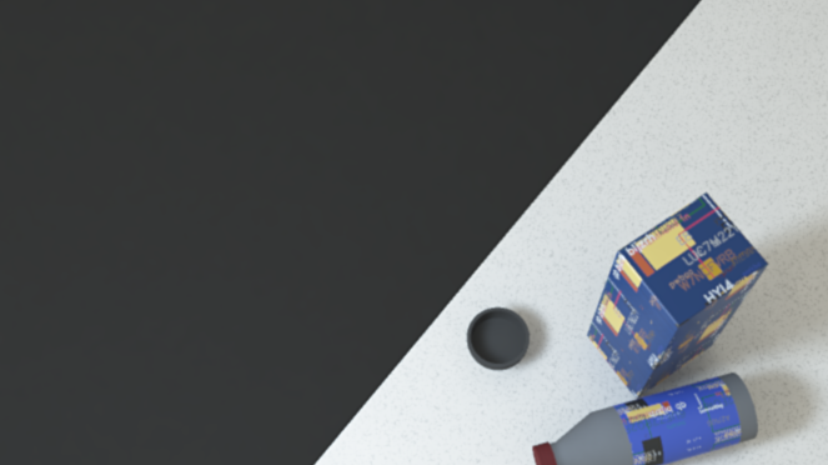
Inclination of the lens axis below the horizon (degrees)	67
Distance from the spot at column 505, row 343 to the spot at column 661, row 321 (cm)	20
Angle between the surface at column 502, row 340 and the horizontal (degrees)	0
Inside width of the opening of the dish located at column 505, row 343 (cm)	5
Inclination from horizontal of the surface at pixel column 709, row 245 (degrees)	0
